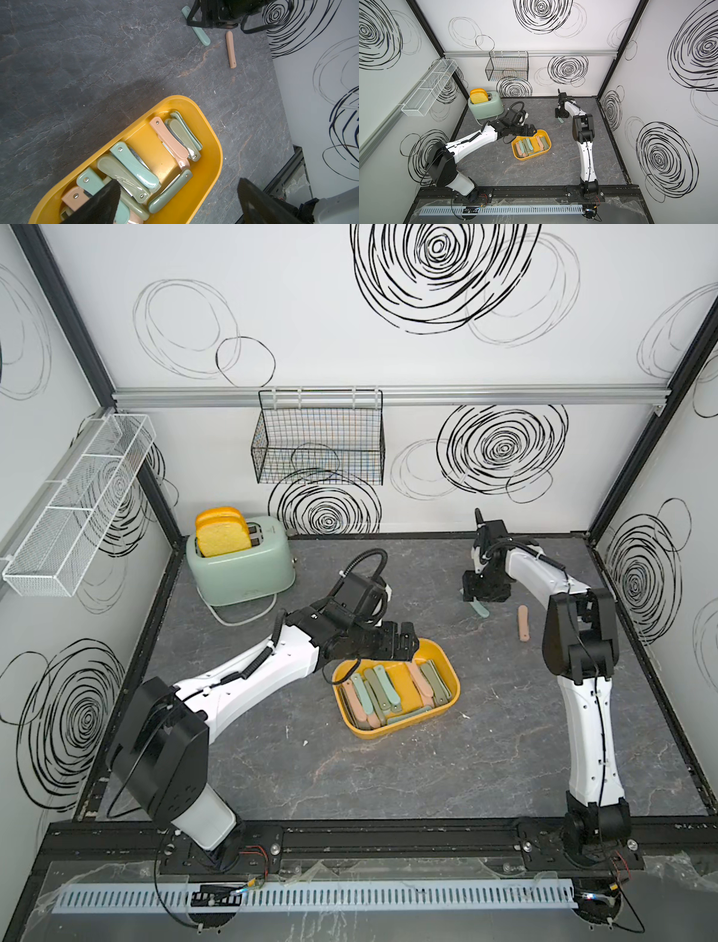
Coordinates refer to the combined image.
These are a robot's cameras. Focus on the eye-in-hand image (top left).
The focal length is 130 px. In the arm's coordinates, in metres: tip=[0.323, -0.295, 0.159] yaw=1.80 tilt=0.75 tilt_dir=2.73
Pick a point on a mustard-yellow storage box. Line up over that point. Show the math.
Mustard-yellow storage box: pixel (213, 174)
Going straight down, the gripper lands at: (137, 152)
Gap right in the image ≈ 0.125 m
Gap up in the image ≈ -0.040 m
Image right, in the arm's axes = (cos(yaw), sin(yaw)) = (cos(1.80), sin(1.80)) = (-0.227, 0.974)
Image up, in the arm's axes = (-sin(yaw), cos(yaw)) = (-0.974, -0.227)
Move = gap right · image right + gap up · image up = 0.125 · (-0.227, 0.974) + (-0.040) · (-0.974, -0.227) = (0.011, 0.131) m
New position = tip + move = (0.323, -0.295) + (0.011, 0.131) = (0.334, -0.164) m
Distance to move = √(0.011² + 0.131²) = 0.131 m
Lined up already (within 0.02 m)? 0.131 ≥ 0.02, so no
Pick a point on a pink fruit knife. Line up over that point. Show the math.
Pink fruit knife: pixel (231, 50)
Going straight down, the gripper lands at: (137, 152)
Gap right in the image ≈ 0.247 m
Gap up in the image ≈ 0.244 m
Image right, in the arm's axes = (cos(yaw), sin(yaw)) = (cos(1.80), sin(1.80)) = (-0.227, 0.974)
Image up, in the arm's axes = (-sin(yaw), cos(yaw)) = (-0.974, -0.227)
Move = gap right · image right + gap up · image up = 0.247 · (-0.227, 0.974) + 0.244 · (-0.974, -0.227) = (-0.294, 0.185) m
New position = tip + move = (0.323, -0.295) + (-0.294, 0.185) = (0.029, -0.110) m
Distance to move = √((-0.294)² + 0.185²) = 0.347 m
Lined up already (within 0.02 m)? 0.347 ≥ 0.02, so no
